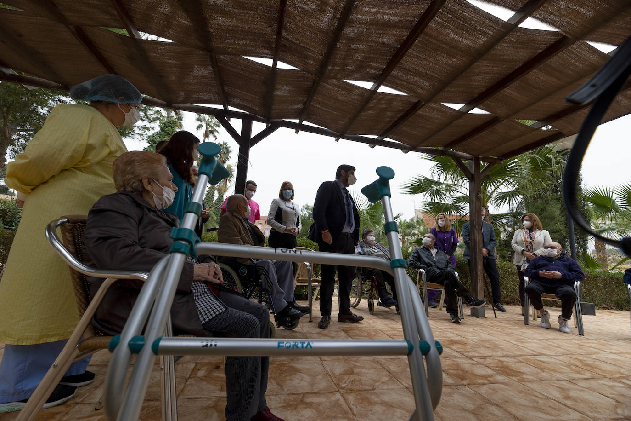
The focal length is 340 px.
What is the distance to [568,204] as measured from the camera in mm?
463

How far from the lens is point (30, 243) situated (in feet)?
4.97

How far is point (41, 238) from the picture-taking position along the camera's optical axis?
5.00ft

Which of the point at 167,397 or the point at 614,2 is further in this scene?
the point at 614,2

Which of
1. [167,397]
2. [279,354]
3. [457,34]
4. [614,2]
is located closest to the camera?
[279,354]

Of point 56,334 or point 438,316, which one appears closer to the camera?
point 56,334

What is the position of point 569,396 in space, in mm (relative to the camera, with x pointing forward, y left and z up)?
(2035, -1520, -1112)

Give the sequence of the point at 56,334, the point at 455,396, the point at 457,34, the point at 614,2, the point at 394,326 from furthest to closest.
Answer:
the point at 394,326, the point at 457,34, the point at 614,2, the point at 455,396, the point at 56,334

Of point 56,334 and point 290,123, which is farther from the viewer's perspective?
point 290,123

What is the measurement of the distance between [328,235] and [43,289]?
8.42 feet

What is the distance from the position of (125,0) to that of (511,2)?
9.80ft

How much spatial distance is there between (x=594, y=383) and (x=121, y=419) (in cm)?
292

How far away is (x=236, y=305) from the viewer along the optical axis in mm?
1595

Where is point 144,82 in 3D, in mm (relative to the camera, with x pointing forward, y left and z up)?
(3951, 1981, 1488)

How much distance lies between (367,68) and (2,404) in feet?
11.6

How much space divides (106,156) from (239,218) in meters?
1.81

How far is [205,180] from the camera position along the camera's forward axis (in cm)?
105

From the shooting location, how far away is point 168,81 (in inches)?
154

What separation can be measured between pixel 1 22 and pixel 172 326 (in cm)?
352

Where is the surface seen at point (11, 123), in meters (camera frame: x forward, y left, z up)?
(9.95, 8.89, 2.52)

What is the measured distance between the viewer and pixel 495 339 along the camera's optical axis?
3.56 m

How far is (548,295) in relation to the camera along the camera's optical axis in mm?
4684

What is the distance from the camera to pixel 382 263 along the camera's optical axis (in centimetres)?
105
